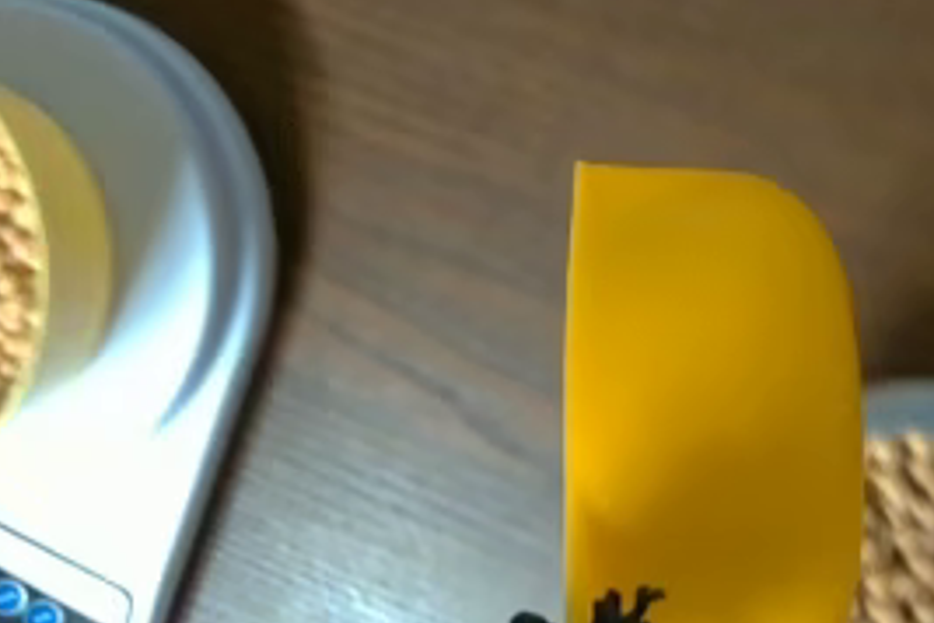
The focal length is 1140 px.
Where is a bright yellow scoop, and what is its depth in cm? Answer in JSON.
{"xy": [711, 320], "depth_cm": 11.9}
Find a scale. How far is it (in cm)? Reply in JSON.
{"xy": [5, 565], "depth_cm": 35.8}
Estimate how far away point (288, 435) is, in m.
0.353
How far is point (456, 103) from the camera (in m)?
0.332
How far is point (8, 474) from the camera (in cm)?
35.0
